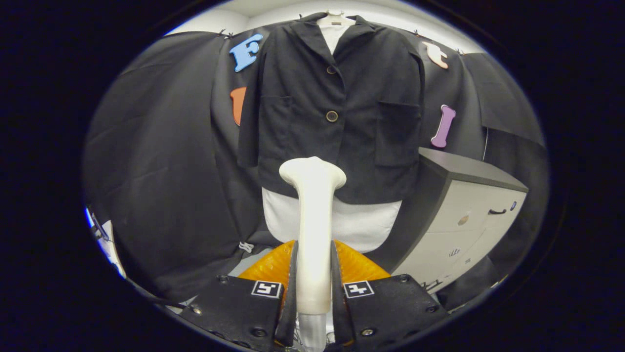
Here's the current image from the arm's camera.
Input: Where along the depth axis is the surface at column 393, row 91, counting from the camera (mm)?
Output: 255
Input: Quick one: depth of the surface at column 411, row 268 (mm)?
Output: 357
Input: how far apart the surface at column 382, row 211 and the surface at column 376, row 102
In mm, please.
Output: 274
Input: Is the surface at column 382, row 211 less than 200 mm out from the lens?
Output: No
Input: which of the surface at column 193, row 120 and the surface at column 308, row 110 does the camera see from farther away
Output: surface at column 193, row 120
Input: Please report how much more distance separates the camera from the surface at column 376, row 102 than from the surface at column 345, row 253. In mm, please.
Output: 158
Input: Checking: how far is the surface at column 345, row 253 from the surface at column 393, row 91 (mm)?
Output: 346
